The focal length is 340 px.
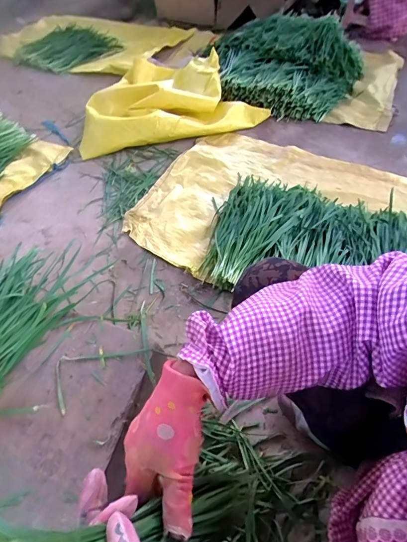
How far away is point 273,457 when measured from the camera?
2.081 feet

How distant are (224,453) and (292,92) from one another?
1.131m

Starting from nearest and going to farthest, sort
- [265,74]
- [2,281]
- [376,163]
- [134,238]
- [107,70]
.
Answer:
[2,281]
[134,238]
[376,163]
[265,74]
[107,70]

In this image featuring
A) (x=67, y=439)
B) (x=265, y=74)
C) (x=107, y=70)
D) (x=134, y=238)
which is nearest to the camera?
(x=67, y=439)

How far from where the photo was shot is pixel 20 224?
104.0cm

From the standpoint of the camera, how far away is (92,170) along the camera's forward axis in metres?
1.154

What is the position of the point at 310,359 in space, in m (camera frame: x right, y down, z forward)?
(0.107, 0.089, 0.344)

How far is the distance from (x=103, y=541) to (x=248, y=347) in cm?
18.7

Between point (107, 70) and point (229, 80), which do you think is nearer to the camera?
point (229, 80)

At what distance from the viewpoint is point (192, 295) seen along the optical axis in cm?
84.9

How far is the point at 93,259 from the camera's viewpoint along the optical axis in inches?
37.01

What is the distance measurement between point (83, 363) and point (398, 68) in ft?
5.244

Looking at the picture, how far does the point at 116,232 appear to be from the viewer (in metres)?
0.993

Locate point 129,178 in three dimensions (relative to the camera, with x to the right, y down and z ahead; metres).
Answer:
(-0.238, -0.299, 1.108)

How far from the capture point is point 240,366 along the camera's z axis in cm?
32.2

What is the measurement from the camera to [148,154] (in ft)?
3.869

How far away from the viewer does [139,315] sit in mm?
836

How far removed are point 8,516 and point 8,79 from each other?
1740 mm

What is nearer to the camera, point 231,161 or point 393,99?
point 231,161

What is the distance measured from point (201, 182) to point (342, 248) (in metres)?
0.479

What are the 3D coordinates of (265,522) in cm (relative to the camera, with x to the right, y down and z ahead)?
(10.2, 41.5, 56.8)

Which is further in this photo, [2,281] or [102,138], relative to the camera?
[102,138]

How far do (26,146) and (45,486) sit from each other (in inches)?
45.40
